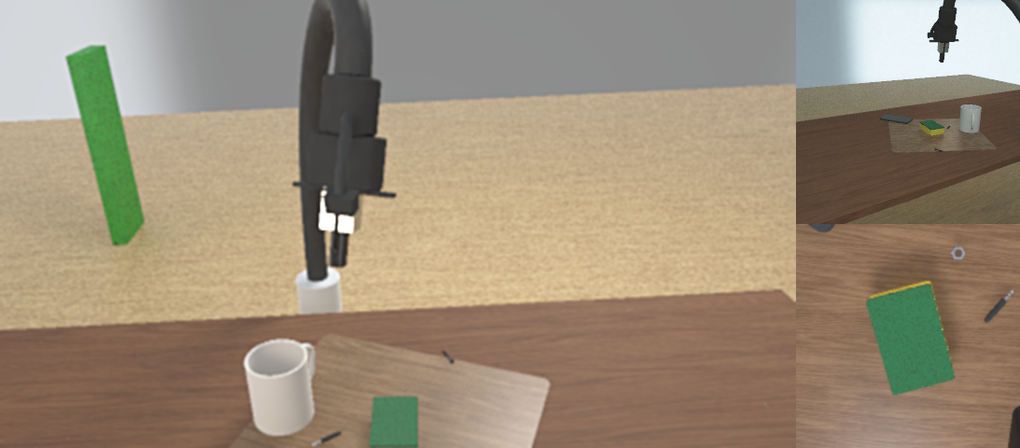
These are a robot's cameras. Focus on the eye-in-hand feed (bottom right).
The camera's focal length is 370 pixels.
distance between point 880,420 and the sponge at 910,337	0.117 m
estimated 3D distance, point 882,305 to the plug at 998,308	0.125 m
measured depth of the plug at 998,308	0.398 m
depth at the sponge at 910,337	0.383 m
real distance point 1006,439 to point 906,441	0.116 m
distance from camera to point 906,441	0.449 m
measured depth of point 1006,439	0.444 m
